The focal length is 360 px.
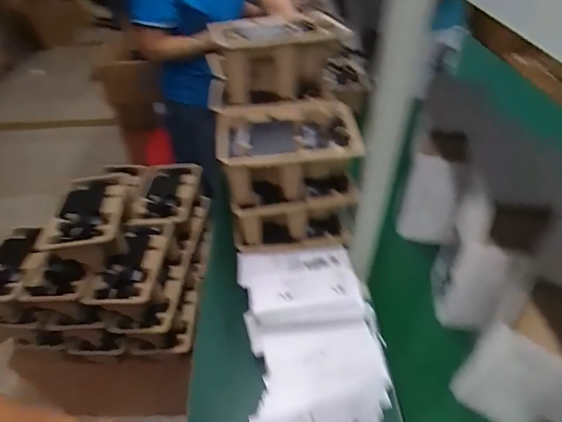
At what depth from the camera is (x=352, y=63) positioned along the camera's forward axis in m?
1.41

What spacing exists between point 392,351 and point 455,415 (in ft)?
0.49

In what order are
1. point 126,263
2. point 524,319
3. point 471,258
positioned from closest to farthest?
point 524,319, point 471,258, point 126,263

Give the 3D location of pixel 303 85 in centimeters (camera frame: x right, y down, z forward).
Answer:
(4.3, -23.5, 67.8)

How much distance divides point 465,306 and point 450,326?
0.195 feet

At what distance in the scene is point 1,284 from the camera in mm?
781

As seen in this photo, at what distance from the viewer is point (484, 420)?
0.64 metres

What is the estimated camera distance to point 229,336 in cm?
117.8

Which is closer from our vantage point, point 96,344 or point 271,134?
point 271,134

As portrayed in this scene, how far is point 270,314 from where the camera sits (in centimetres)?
60.7

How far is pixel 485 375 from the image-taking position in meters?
0.53

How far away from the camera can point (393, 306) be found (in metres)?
0.79

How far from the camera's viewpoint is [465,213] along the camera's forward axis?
0.60 m

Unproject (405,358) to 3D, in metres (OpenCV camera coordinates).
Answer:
(0.253, 0.300, 0.740)

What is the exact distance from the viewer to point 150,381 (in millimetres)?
1092

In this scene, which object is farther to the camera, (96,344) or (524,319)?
(96,344)

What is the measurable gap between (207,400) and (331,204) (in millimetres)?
839

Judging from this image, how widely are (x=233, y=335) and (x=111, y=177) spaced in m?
0.63

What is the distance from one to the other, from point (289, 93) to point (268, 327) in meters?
0.43

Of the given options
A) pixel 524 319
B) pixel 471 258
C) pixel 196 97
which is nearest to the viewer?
pixel 524 319

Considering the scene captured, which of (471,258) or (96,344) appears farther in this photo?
(96,344)

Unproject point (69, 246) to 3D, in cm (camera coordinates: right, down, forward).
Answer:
(-41.9, 7.0, 71.6)

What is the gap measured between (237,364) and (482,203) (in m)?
0.90
